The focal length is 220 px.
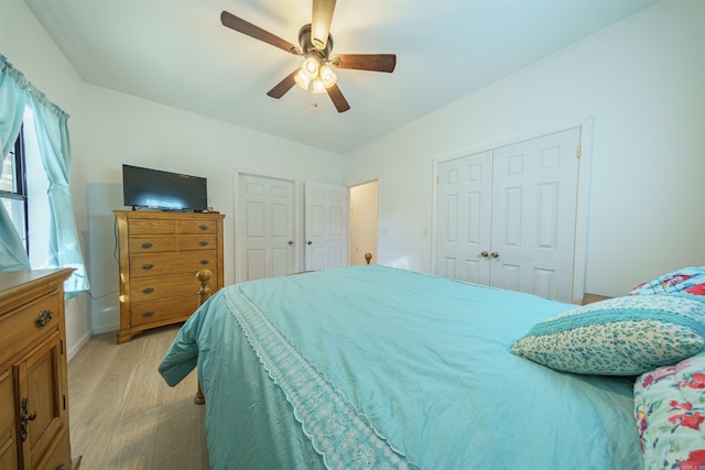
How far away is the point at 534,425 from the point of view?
1.44 ft

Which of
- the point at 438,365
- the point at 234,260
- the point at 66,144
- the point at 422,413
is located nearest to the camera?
the point at 422,413

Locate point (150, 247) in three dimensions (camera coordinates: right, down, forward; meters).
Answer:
(-1.95, 0.12, 2.16)

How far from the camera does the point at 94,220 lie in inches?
90.1

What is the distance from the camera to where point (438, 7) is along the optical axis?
142 centimetres

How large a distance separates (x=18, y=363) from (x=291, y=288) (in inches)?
36.8

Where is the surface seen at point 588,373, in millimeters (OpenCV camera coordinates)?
(580, 341, 550)

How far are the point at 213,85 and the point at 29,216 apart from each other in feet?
5.64

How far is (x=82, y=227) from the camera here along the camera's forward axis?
2137 millimetres

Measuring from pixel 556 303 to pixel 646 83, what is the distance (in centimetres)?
164

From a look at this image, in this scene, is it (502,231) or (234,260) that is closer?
(502,231)

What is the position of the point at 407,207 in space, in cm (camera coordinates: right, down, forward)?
(73, -37, 301)

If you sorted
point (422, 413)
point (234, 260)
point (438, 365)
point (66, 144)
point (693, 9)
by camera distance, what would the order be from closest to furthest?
point (422, 413)
point (438, 365)
point (693, 9)
point (66, 144)
point (234, 260)

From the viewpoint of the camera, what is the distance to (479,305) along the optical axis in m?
1.08

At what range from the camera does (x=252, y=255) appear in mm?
3273

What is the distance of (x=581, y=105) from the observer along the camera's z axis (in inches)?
67.1

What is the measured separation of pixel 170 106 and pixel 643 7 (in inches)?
164

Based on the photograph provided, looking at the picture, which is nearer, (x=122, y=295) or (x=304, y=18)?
(x=304, y=18)

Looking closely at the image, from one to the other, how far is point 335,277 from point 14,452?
1345 mm

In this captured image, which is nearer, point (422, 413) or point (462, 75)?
point (422, 413)

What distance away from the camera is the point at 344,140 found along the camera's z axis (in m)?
3.49

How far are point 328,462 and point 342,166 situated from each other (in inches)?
162

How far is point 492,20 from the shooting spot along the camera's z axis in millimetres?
1507
